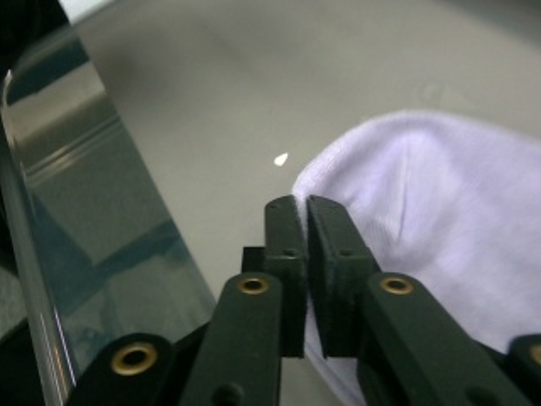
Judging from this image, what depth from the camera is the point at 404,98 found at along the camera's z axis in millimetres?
147

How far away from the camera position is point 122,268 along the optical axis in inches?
5.34

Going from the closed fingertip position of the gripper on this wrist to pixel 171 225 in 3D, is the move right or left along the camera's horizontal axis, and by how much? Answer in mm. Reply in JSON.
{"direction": "left", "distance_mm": 46}

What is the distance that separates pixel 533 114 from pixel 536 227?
0.06 meters

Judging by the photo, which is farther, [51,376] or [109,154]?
[109,154]

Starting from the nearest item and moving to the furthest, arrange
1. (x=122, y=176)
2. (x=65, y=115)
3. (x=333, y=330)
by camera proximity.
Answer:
(x=333, y=330), (x=122, y=176), (x=65, y=115)

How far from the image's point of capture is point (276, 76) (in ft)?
0.56

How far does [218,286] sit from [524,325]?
86mm

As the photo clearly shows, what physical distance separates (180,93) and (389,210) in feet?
0.39

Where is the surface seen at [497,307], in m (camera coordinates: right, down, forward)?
(0.056, 0.026, 0.090)

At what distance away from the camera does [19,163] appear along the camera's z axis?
179mm

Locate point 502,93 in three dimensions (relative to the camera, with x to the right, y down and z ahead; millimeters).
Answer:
(88, -41, 138)

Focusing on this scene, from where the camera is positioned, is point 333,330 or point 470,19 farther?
point 470,19

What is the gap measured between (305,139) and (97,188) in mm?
92

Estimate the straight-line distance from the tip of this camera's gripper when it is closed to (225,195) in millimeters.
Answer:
41

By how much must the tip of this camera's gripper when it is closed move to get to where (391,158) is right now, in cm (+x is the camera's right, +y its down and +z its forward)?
(2.9, -2.3, 0.3)

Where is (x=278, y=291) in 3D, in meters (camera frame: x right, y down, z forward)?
(0.001, 0.015, 0.064)

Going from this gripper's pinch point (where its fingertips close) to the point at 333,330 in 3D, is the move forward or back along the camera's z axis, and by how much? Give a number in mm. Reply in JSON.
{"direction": "back", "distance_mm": 40}

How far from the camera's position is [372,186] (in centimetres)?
11.3

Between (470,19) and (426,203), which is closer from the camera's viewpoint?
(426,203)

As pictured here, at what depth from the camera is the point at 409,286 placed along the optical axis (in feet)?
0.21

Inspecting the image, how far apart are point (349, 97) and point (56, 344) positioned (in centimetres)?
14.5

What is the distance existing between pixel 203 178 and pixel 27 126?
0.12m

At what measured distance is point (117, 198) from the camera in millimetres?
154

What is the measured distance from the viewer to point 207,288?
12.4cm

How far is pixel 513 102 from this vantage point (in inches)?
5.30

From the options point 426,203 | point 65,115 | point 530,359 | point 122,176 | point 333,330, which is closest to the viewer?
point 530,359
